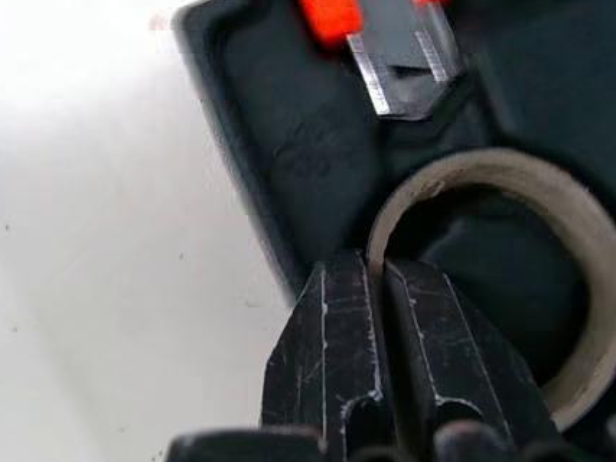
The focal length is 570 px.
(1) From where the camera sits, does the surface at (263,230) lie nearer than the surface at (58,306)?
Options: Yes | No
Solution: Yes
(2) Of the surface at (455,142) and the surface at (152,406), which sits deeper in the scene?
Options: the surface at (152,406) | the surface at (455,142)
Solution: the surface at (152,406)
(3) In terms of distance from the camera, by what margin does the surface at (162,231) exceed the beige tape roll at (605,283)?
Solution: 0.029 meters
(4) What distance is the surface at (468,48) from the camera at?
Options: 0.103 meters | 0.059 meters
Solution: 0.103 meters
